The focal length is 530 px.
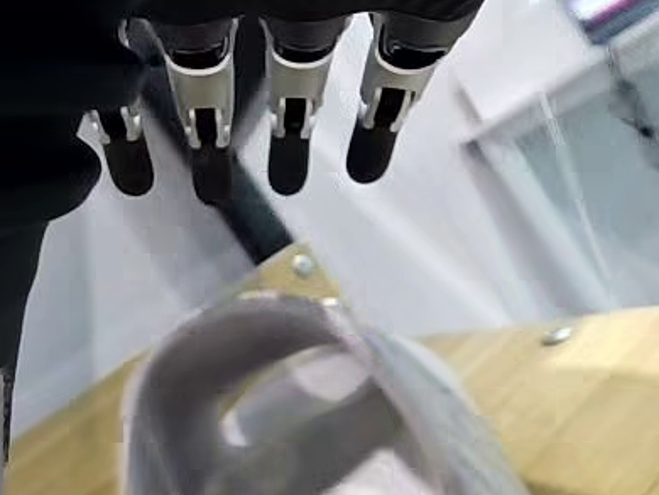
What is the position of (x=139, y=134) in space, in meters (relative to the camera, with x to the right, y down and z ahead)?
(-0.054, -0.032, 0.149)

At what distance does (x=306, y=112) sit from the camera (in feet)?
0.533

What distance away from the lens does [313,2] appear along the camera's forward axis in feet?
0.268

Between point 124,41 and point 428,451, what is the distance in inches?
3.96

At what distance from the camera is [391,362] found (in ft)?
0.467

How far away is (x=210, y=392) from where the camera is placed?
179mm

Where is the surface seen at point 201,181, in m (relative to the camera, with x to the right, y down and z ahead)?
(-0.041, -0.021, 0.167)

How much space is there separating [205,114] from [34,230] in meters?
0.097

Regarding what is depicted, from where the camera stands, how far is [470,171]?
3.732 feet

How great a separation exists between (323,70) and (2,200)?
0.358ft

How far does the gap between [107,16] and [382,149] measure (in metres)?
0.121

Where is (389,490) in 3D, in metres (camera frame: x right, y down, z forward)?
(0.018, 0.076, 0.166)

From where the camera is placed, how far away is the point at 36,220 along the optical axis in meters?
0.060

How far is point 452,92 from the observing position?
3.746 ft

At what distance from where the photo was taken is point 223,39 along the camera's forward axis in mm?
128

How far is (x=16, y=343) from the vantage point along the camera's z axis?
6.9 centimetres
